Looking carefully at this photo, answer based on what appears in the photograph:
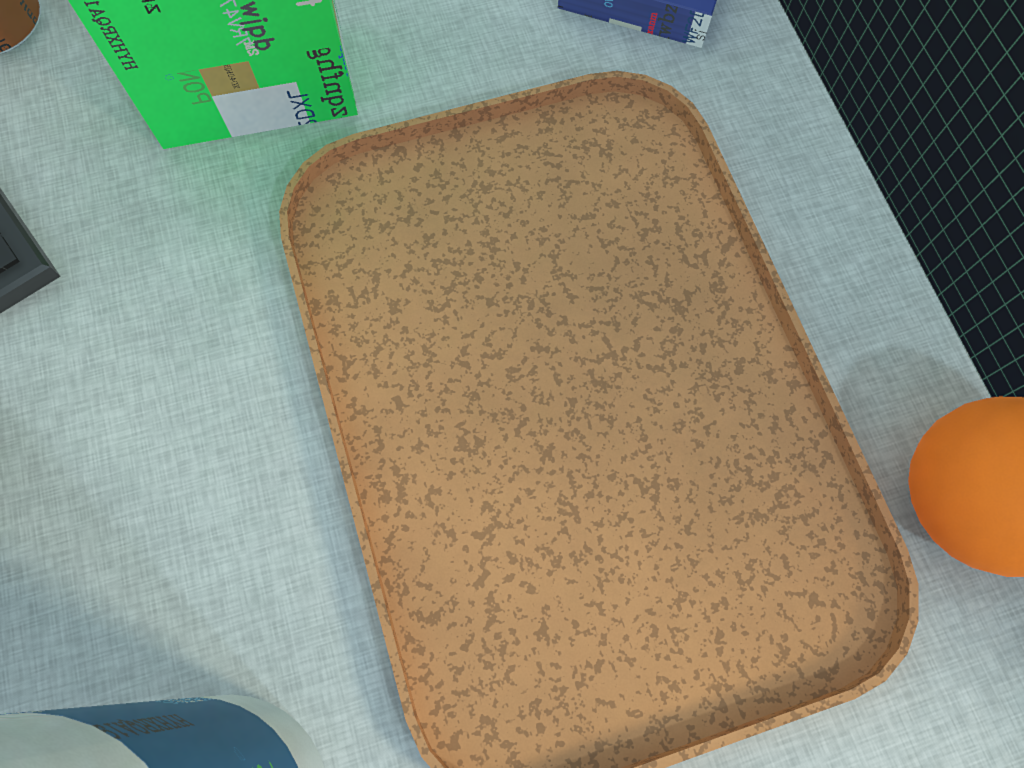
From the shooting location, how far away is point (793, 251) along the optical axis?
41.0cm

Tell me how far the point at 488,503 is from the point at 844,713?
171 mm

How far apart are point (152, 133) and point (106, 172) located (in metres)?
0.031

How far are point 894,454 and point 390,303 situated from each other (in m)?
0.244

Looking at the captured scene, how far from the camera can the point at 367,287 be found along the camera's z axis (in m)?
0.397

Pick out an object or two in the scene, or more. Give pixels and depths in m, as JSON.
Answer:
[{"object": "tray", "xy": [586, 435], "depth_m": 0.374}]

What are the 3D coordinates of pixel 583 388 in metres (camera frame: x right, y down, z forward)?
(0.033, 0.002, 0.382)

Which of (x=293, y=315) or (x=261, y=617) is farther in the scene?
(x=293, y=315)

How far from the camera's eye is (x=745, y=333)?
1.286 feet

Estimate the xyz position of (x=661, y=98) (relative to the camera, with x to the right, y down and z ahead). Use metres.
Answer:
(0.078, -0.149, 0.431)

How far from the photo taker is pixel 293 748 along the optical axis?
302 millimetres

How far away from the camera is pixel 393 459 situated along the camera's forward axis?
0.369m

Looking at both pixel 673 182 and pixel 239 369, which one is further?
pixel 673 182

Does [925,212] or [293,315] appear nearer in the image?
[293,315]

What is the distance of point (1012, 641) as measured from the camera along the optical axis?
351mm

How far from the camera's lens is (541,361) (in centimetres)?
38.6

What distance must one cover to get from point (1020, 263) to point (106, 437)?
0.557 m

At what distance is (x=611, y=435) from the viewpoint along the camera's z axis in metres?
0.374
